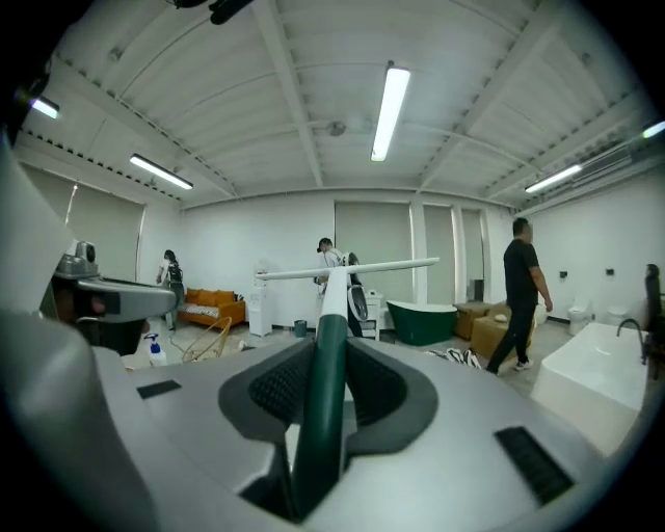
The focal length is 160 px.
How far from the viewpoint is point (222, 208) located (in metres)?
2.990

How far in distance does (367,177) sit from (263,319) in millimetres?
3097

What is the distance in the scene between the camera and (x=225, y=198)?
2.840 m

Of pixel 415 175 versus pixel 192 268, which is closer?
pixel 415 175

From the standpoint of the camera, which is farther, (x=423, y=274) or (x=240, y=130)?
(x=423, y=274)

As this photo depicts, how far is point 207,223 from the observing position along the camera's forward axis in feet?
9.790

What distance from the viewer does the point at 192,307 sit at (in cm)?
230.8

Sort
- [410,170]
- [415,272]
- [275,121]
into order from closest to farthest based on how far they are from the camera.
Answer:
[275,121]
[410,170]
[415,272]

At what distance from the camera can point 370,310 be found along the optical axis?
7.290 feet

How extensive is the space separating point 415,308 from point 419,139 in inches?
96.25

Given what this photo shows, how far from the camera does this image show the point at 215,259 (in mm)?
2909

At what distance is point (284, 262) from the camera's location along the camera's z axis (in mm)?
2839

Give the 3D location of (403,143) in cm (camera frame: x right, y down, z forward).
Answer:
(95.0, -161.4, 172.3)

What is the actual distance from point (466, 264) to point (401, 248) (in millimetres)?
1404

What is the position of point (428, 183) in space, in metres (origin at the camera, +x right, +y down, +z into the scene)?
(1.643, -1.370, 2.299)

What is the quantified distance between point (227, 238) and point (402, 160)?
3.625 meters

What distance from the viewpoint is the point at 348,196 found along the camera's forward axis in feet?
9.491
